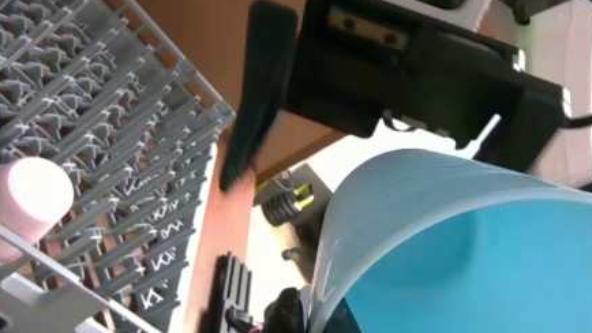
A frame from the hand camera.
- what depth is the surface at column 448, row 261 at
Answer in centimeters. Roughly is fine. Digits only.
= 15
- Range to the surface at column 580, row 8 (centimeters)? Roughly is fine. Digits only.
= 27
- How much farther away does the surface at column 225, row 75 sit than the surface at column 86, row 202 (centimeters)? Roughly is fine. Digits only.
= 42
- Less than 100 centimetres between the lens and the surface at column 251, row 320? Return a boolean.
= True
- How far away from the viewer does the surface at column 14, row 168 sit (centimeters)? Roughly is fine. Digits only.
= 36
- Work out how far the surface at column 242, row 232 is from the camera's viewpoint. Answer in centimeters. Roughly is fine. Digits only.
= 80
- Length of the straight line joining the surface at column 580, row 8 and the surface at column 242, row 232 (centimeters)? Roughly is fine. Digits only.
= 64
